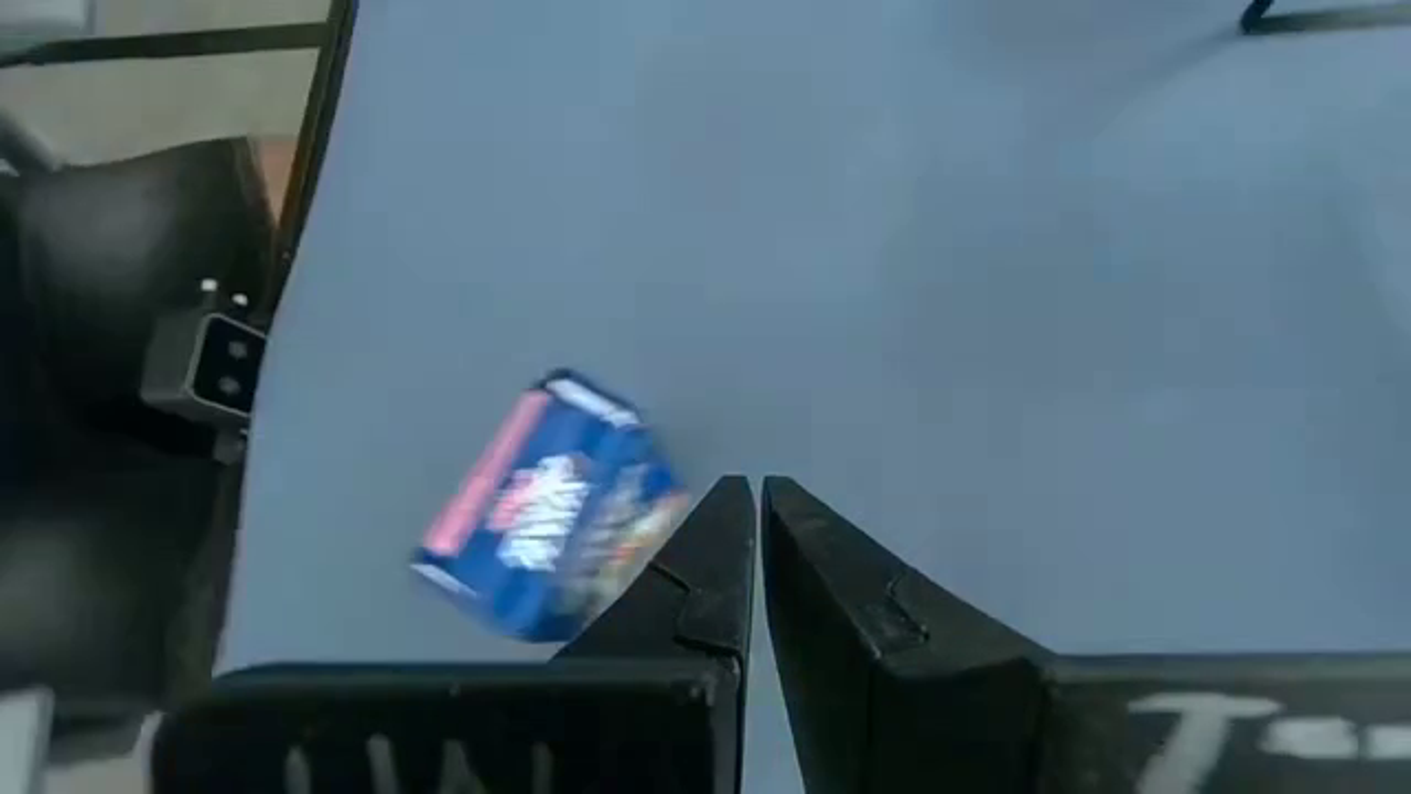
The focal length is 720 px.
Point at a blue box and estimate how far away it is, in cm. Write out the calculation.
Pixel: (552, 512)
Endpoints: (486, 620), (636, 408)
Apparent span = sqrt((636 - 486)**2 + (620 - 408)**2) = 260 px
True span ~ 7.4 cm
Distance from the camera = focal length * true span / apparent span = 720 * 7.4 / 260 = 20.5 cm
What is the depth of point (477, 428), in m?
0.352
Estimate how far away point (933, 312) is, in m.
0.342
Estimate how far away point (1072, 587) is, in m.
0.298
